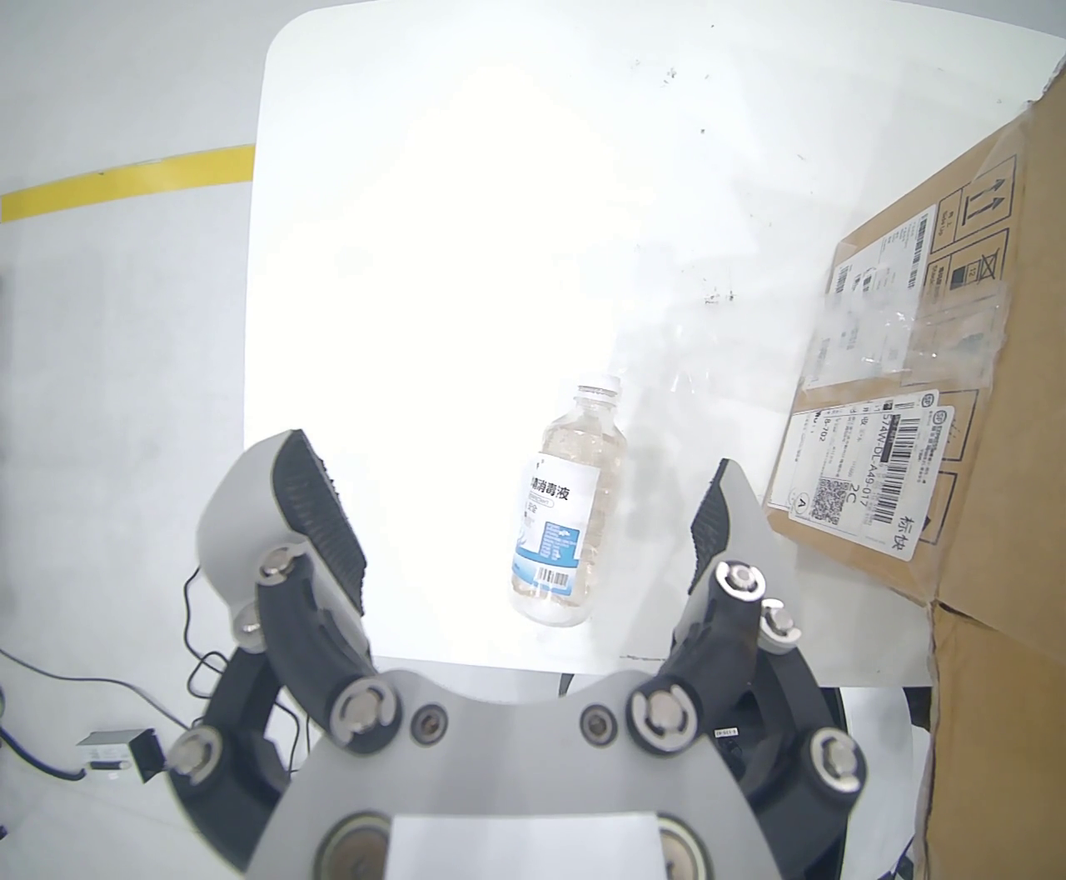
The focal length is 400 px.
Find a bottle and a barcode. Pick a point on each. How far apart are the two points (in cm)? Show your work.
Bottle: pixel (571, 499), depth ≈ 26.6 cm
Barcode: pixel (889, 493), depth ≈ 19.9 cm
Difference in the image plane ≈ 16.0 cm
Depth difference = 26.6 - 19.9 = 6.7 cm
Straight-line distance = √(difference in the image plane² + depth difference²) = √(16.0² + 6.7²) = 17.3 cm
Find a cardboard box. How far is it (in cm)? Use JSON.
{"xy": [942, 255], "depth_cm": 18.2}
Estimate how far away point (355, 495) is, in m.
0.354
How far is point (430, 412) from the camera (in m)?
0.346
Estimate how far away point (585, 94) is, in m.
0.328
